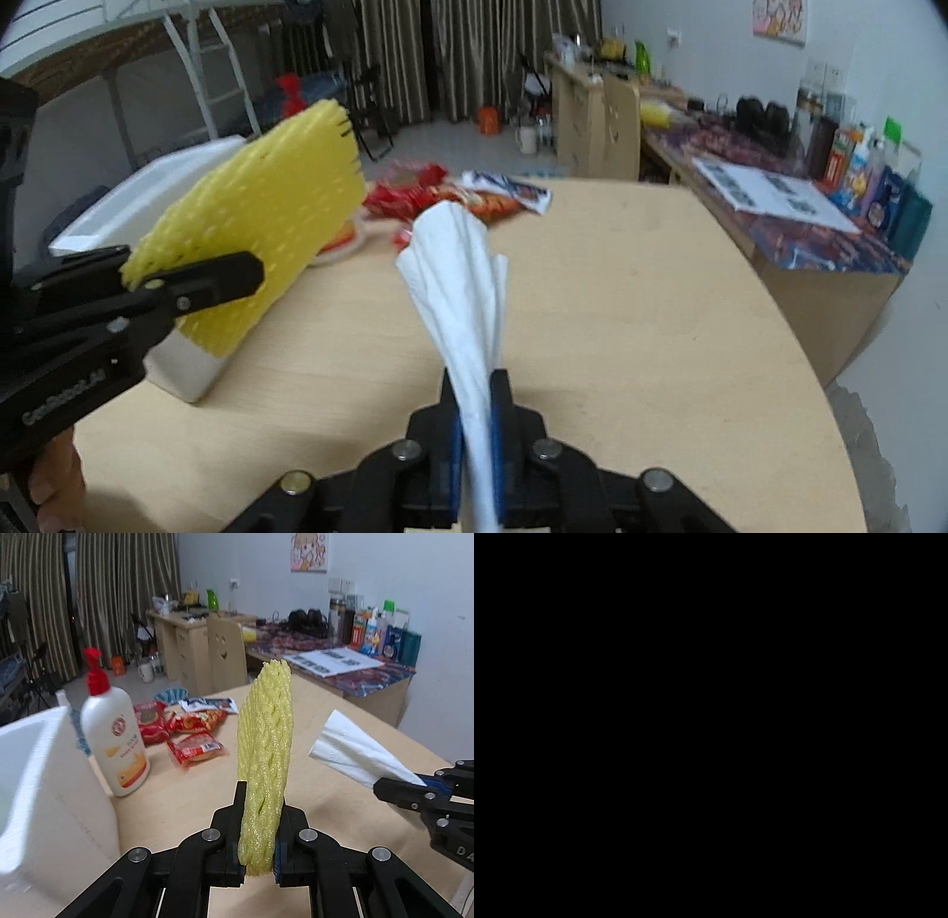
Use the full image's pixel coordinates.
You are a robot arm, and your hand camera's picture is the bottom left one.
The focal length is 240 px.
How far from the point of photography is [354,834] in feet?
0.78

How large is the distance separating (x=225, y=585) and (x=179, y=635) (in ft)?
2.39

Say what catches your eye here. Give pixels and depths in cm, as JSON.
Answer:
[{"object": "lotion bottle", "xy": [116, 735], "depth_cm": 26.1}]

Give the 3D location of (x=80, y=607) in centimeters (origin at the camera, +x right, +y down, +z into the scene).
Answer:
(-216.1, -157.8, 243.3)

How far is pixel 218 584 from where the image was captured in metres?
2.04

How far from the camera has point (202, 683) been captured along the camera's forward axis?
1.71 metres

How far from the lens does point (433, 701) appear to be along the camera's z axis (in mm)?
766

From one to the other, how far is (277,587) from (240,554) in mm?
593

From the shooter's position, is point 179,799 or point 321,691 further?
point 321,691

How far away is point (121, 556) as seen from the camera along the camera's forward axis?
2.38m

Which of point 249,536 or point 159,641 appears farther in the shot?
point 159,641

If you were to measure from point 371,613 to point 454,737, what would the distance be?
67.3 cm

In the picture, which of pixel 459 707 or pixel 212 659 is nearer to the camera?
pixel 459 707

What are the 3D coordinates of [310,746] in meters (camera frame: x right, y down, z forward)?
(0.122, 0.034, 0.383)

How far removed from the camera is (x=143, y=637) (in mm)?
2598

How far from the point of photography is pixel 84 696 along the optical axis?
2375mm

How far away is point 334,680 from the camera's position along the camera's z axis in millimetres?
608

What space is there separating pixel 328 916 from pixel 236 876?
0.108 feet
